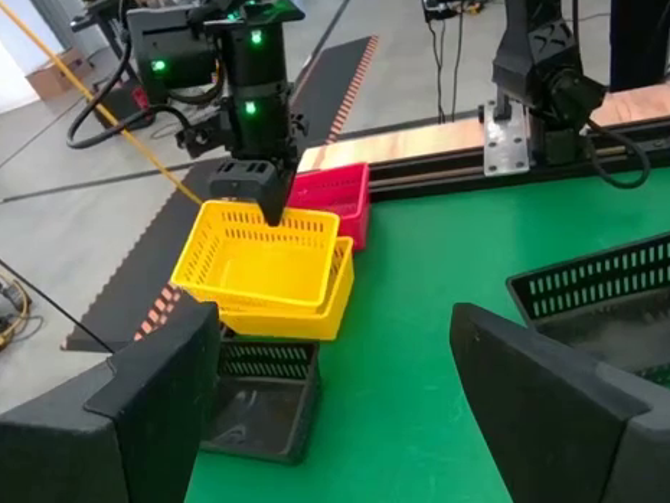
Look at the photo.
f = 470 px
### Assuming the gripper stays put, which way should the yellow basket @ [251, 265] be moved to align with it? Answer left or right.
right

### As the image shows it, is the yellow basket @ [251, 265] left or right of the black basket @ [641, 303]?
left

